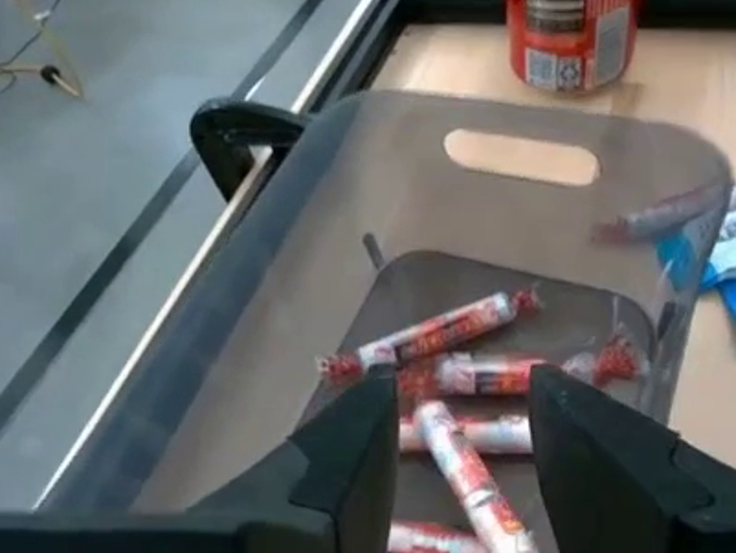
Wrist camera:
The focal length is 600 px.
<question>Find how much deeper the spot at (x=322, y=2) is than the spot at (x=604, y=160) in this image.</question>
<answer>approximately 198.8 centimeters</answer>
<question>Range to the spot at (x=153, y=158)?</question>
<answer>approximately 186.3 centimeters</answer>
<question>Could you work out the distance between the spot at (x=604, y=160) and the spot at (x=259, y=392)?</question>
<answer>approximately 15.9 centimeters</answer>
<question>Can you tell if the spot at (x=173, y=90) is closer to the camera than the spot at (x=435, y=438)? (yes/no)</question>
<answer>no</answer>
